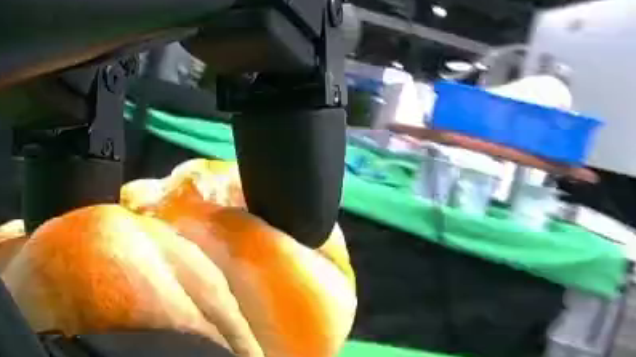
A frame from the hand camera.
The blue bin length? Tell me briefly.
My estimate is 21.5 cm.
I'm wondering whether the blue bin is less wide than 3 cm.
no
